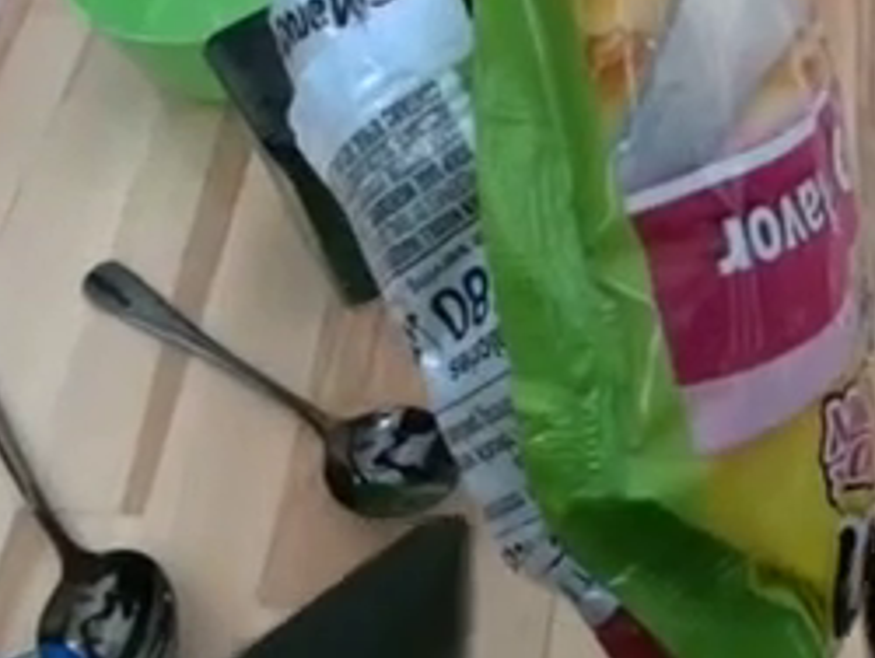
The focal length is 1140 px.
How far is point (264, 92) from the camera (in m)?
0.33
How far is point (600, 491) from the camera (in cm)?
8.7
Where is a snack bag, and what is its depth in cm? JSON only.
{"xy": [572, 127], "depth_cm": 8.8}
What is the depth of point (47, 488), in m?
0.37
